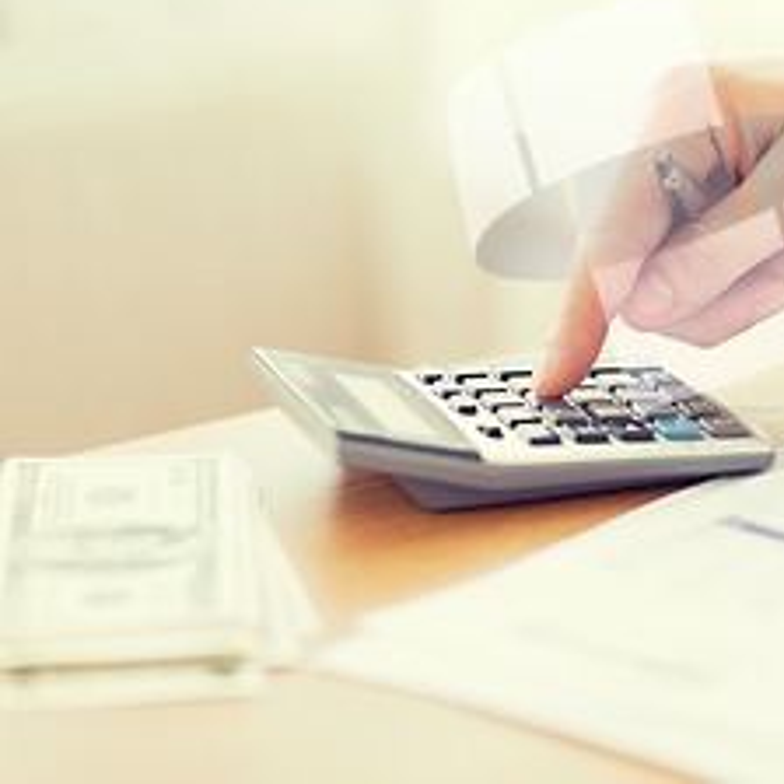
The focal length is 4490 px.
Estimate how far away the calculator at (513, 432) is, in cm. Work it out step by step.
Edges: (297, 425), (772, 445)
Actual size ≈ 15.7 cm
Size in the image = √((772 − 297)² + (445 − 425)²) = 475 px
Distance from the camera = focal length × actual size / size in the image = 4490 × 15.7 / 475 = 148.4 cm
